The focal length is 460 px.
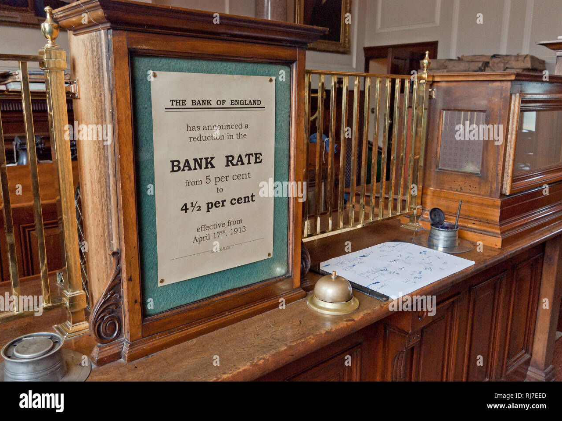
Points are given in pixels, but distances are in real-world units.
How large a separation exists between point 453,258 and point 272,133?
0.83 m

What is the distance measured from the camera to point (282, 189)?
1181 millimetres

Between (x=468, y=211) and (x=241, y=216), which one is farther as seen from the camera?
(x=468, y=211)

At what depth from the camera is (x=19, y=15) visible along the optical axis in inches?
146

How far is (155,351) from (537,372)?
2211mm

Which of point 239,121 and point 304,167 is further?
point 304,167

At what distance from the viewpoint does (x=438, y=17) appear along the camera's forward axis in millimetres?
6047

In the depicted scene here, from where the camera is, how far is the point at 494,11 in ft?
18.0

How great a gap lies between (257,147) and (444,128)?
3.33 feet

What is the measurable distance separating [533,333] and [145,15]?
242 centimetres

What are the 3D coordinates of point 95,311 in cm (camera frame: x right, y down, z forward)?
(-37, 20, 91)

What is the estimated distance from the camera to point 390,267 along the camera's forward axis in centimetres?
148

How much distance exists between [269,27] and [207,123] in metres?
0.26

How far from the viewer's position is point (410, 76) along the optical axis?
1751 millimetres

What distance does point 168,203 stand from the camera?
97 centimetres

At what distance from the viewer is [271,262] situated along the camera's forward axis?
121 centimetres

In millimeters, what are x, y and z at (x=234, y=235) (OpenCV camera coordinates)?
(-111, 61, 1107)

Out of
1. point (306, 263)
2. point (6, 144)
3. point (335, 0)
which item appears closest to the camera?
point (306, 263)

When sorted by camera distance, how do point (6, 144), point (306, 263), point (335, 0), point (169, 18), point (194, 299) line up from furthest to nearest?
point (335, 0), point (6, 144), point (306, 263), point (194, 299), point (169, 18)

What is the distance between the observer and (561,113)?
2110 mm

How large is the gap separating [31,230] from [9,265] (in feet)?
5.79

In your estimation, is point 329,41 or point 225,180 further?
point 329,41

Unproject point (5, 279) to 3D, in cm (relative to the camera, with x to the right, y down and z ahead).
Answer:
(-164, 41, 275)
